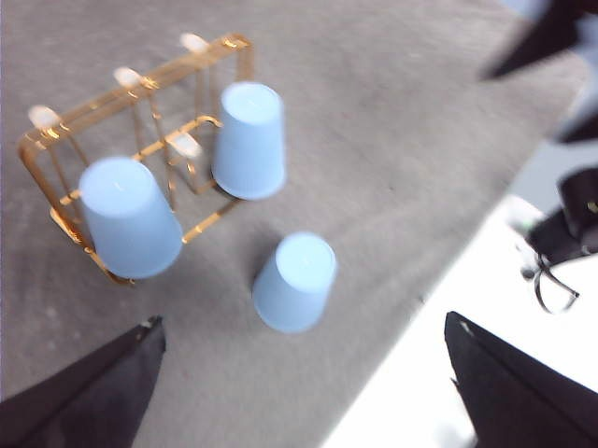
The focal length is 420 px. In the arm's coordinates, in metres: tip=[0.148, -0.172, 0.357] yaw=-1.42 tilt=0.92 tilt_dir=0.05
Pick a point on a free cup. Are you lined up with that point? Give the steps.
Free cup: pixel (296, 283)
Spot straight below the gripper: (259, 441)
Error right in the picture ≈ 0.020 m
Error up in the picture ≈ 0.109 m
Picture right, in the arm's axes = (cos(yaw), sin(yaw)) = (cos(-1.42), sin(-1.42)) = (0.150, -0.989)
Picture up, in the arm's axes = (-sin(yaw), cos(yaw)) = (0.989, 0.150)
Move = error right * picture right + error up * picture up = 0.020 * (0.150, -0.989) + 0.109 * (0.989, 0.150) = (0.111, -0.003) m
Goal = tip + move = (0.148, -0.172) + (0.111, -0.003) = (0.259, -0.175) m
Distance to move = sqrt(0.111^2 + (-0.003)^2) = 0.111 m
Lined up (within 0.02 m)? 0.111 >= 0.02, so no
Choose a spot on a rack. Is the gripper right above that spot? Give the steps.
Rack: pixel (56, 200)
Spot straight below the gripper: (259, 441)
Error right in the picture ≈ -0.199 m
Error up in the picture ≈ 0.183 m
Picture right, in the arm's axes = (cos(yaw), sin(yaw)) = (cos(-1.42), sin(-1.42)) = (0.150, -0.989)
Picture up, in the arm's axes = (-sin(yaw), cos(yaw)) = (0.989, 0.150)
Move = error right * picture right + error up * picture up = -0.199 * (0.150, -0.989) + 0.183 * (0.989, 0.150) = (0.151, 0.224) m
Goal = tip + move = (0.148, -0.172) + (0.151, 0.224) = (0.299, 0.052) m
Distance to move = sqrt(0.151^2 + 0.224^2) = 0.270 m
Lined up (within 0.02 m)? 0.270 >= 0.02, so no
